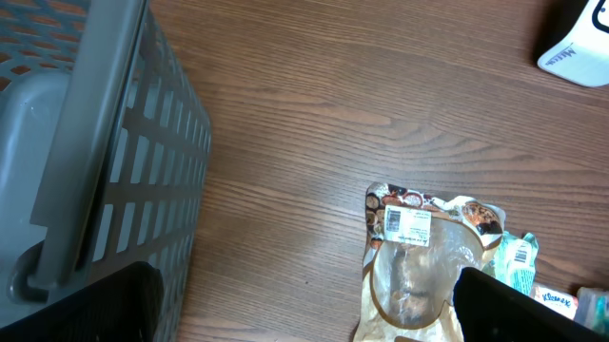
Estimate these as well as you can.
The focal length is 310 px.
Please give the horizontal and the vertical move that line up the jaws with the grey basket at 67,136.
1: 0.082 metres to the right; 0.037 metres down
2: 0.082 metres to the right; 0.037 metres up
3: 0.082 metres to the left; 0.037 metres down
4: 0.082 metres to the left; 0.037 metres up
4
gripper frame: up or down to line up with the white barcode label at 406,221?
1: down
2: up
1
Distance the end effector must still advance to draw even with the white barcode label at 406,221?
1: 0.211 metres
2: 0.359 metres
1
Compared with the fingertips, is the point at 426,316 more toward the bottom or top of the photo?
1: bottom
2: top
1
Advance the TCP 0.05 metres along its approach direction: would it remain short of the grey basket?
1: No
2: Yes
1
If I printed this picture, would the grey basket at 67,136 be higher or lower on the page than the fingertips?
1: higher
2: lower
1
